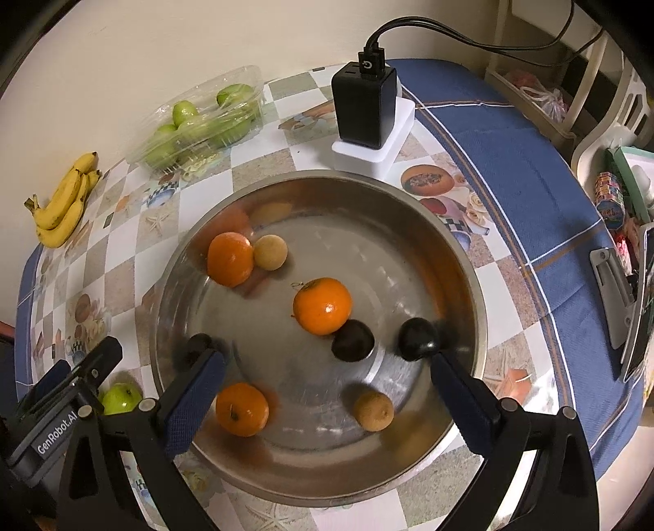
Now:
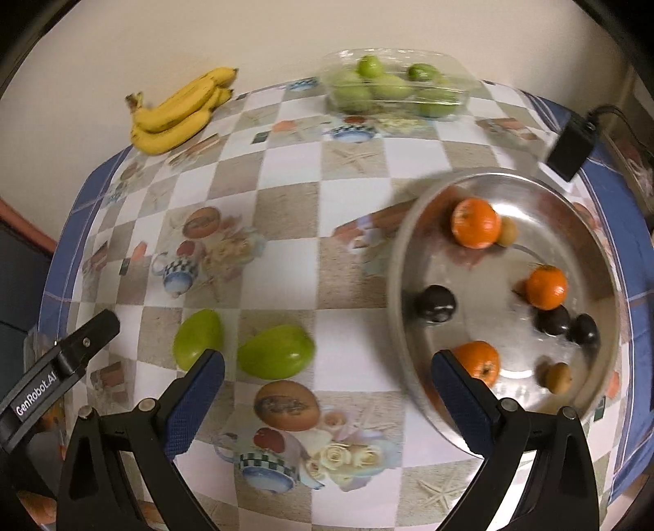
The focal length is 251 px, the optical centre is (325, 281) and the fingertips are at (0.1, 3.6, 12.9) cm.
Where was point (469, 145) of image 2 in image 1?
[263, 158]
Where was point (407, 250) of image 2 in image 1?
[162, 309]
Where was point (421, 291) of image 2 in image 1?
[186, 344]
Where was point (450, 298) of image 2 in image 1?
[205, 344]
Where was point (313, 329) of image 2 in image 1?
[141, 382]
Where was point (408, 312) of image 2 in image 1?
[176, 365]
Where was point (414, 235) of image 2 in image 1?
[173, 289]
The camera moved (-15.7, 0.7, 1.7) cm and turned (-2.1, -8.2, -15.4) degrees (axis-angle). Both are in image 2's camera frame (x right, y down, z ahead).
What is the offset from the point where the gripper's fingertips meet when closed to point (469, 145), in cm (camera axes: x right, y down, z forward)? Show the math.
In image 1: (263, 158)
Lens distortion: too large to triangulate
Depth by eye ~ 21.8 cm
Right of the camera ~ 16.1 cm
Down from the camera ~ -15.3 cm
From the fingertips = (right, down, depth) - fingertips = (16.1, -15.3, 21.8) - (0.1, 3.6, 12.9) = (16.0, -18.9, 8.9) cm
Between the fingers? no
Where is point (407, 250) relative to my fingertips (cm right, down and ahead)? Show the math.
In image 1: (162, 309)
Lens distortion: too large to triangulate
Depth by eye ~ 16.2 cm
Right of the camera ~ 5.5 cm
Down from the camera ~ -2.1 cm
From the fingertips = (right, down, depth) - fingertips = (5.5, -2.1, 16.2) - (0.1, 3.6, 12.9) = (5.4, -5.7, 3.3) cm
Between the fingers? no
